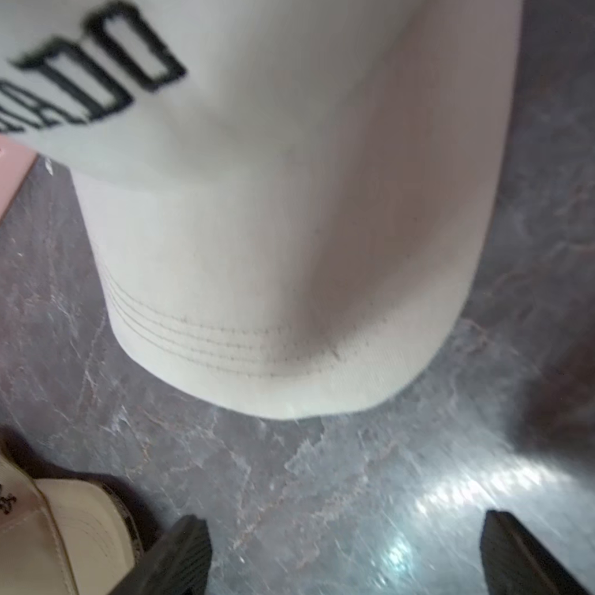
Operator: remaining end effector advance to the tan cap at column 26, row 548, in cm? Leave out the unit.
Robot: 9.7
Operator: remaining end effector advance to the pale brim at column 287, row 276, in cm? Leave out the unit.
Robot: 5.0
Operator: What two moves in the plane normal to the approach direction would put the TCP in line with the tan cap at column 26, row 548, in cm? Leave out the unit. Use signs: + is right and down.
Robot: (-20.4, 14.9)
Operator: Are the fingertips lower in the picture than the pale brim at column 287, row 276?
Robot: yes
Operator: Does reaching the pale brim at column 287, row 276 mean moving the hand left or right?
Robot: left
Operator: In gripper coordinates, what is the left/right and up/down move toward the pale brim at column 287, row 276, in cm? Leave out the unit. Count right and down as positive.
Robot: (-1.7, -4.4)
